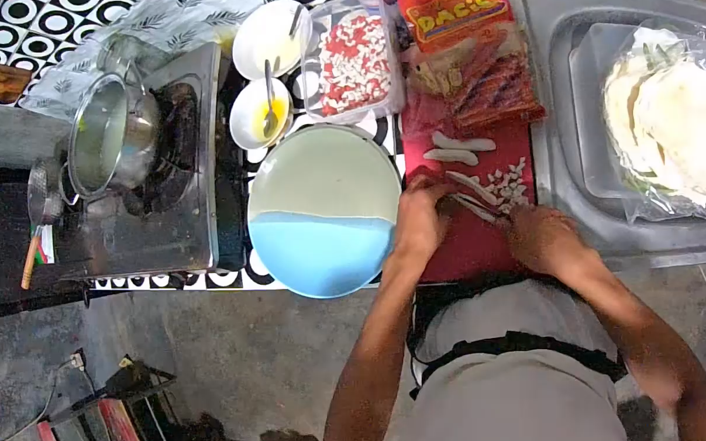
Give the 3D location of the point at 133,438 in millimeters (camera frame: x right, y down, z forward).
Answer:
(-1173, 1013, 1304)

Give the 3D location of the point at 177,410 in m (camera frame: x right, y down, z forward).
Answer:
(-1.019, 0.989, 1.612)

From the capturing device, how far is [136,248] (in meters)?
0.581

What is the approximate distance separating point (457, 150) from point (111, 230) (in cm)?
65.6

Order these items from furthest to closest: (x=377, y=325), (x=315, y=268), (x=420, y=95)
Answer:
(x=315, y=268) > (x=420, y=95) > (x=377, y=325)

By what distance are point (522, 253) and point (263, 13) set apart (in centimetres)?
57.9

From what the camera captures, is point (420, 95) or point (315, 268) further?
point (315, 268)

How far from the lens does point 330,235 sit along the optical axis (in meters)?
0.551

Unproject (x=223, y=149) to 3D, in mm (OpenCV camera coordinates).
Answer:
(-236, -128, 610)

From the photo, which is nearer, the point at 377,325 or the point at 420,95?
the point at 377,325

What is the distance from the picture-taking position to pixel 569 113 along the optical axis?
53.0 cm

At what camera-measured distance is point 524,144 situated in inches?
17.98

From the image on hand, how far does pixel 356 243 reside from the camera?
1.754 ft

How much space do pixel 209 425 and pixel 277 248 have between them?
162.6 cm

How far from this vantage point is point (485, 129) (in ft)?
1.540

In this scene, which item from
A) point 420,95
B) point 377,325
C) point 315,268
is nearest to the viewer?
point 377,325

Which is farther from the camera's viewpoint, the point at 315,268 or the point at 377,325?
the point at 315,268

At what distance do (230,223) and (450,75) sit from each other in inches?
16.79

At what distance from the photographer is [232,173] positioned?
0.607m

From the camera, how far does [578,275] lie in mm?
312

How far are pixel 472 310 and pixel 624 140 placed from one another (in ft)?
1.004

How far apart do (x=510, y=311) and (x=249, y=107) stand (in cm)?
50.5

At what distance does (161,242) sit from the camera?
55.5cm
